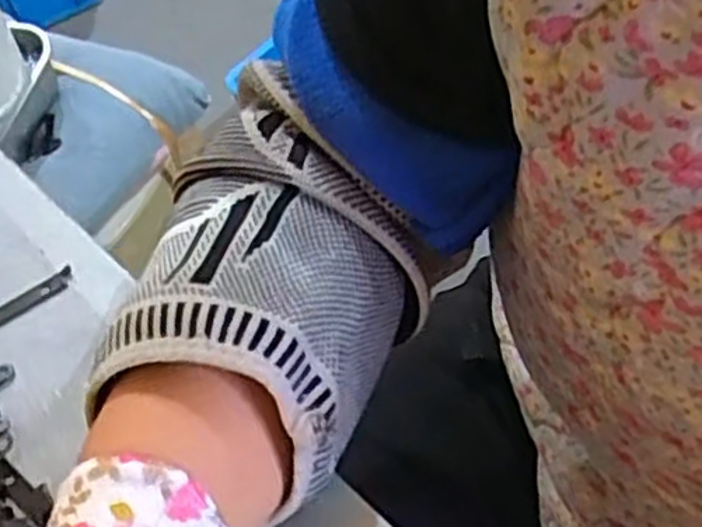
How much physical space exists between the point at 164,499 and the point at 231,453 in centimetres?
3.3

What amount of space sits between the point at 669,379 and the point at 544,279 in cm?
5.5

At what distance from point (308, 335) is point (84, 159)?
54.6 cm

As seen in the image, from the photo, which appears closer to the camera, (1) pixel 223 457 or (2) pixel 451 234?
(1) pixel 223 457

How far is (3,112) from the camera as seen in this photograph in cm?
74.2

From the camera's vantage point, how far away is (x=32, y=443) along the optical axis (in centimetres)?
35.3

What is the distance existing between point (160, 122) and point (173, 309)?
0.572m

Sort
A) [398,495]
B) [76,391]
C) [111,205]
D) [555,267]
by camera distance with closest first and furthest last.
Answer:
[555,267] → [76,391] → [398,495] → [111,205]

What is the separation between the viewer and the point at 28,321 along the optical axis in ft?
1.273

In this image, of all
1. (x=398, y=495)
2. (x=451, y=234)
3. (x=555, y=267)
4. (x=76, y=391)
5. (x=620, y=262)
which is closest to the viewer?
(x=620, y=262)

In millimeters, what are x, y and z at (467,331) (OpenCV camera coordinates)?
(64, 37, 491)

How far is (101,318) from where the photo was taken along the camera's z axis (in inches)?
15.15

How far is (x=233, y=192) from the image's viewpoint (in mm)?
332

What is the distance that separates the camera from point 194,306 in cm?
28.3

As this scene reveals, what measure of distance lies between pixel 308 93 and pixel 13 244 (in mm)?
171

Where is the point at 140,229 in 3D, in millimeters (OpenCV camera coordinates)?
(-202, -33, 865)

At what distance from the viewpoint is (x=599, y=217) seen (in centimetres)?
25.8

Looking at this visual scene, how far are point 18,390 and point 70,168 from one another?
441mm

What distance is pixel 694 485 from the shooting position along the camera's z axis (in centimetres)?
30.9

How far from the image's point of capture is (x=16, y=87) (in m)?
0.744

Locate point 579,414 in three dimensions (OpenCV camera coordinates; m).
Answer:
(0.088, 0.058, 0.345)

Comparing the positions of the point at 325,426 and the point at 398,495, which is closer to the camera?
the point at 325,426

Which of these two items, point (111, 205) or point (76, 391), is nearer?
point (76, 391)
